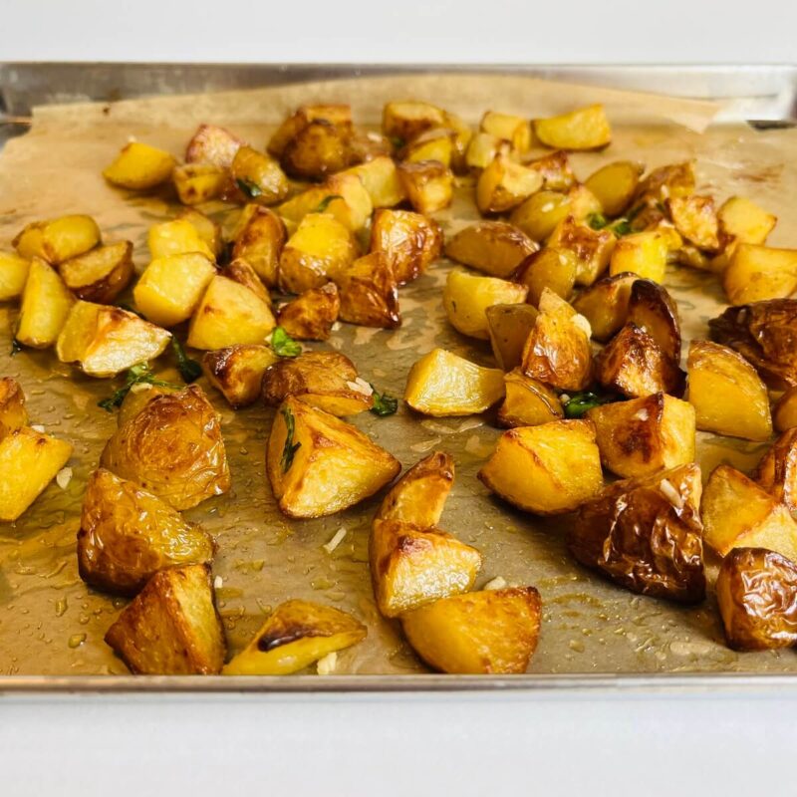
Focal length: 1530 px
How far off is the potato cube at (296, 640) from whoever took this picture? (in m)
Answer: Looks like 0.426 metres.
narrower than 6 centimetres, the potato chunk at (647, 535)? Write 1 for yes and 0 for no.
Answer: 1
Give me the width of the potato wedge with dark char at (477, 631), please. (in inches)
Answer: Around 0.9 inches, I'd say.
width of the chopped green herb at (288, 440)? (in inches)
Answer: It measures about 0.2 inches.
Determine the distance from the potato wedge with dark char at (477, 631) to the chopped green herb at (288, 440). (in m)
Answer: Close to 0.097 metres.
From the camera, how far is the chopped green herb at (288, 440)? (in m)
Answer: Close to 0.493 metres.
